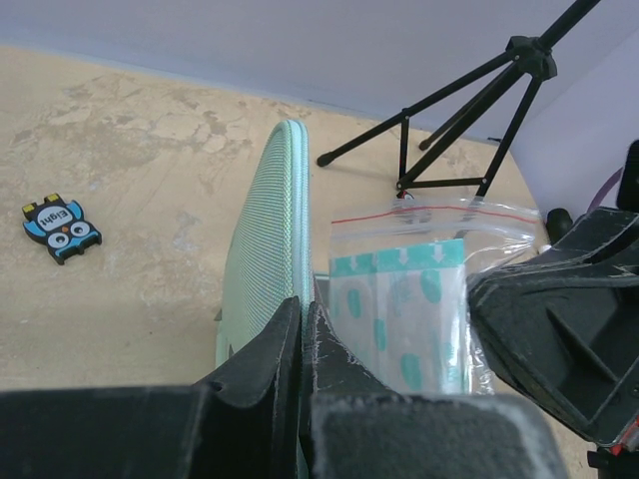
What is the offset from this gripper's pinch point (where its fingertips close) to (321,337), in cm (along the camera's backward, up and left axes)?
(4.7, 0.0, -0.7)

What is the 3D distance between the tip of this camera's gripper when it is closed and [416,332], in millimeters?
44

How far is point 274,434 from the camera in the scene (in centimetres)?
5.8

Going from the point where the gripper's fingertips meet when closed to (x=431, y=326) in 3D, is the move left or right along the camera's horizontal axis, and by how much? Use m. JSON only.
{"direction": "right", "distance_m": 0.042}

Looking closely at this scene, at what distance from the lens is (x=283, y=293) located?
154 millimetres

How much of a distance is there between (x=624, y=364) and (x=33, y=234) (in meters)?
0.48

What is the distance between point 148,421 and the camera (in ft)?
0.10

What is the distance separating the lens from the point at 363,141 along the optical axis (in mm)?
582

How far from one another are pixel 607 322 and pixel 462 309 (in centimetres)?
7.9

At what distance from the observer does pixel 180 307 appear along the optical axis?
433 millimetres

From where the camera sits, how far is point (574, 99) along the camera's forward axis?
2.715 feet

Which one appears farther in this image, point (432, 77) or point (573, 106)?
point (573, 106)

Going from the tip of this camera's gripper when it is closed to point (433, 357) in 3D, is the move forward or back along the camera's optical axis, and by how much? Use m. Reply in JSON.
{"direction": "back", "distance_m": 0.025}

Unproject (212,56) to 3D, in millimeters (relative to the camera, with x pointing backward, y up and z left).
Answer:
(-598, 288, 176)

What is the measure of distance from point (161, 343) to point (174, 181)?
0.694 feet

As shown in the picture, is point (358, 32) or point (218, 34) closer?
point (218, 34)

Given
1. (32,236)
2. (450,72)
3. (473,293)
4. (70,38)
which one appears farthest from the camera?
(450,72)

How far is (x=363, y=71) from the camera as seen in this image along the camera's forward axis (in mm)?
682

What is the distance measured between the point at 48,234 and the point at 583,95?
3.197 feet

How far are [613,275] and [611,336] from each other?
0.03 m

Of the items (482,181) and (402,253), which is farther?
(482,181)

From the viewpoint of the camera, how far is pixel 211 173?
0.54 metres

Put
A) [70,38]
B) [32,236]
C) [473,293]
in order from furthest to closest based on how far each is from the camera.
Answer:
1. [70,38]
2. [32,236]
3. [473,293]

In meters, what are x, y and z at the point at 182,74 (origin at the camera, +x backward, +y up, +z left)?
(-0.598, 0.261, 0.222)

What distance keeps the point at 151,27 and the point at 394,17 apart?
0.36m

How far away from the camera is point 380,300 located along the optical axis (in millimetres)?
137

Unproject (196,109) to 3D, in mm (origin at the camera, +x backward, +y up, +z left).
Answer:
(-578, 199, 193)
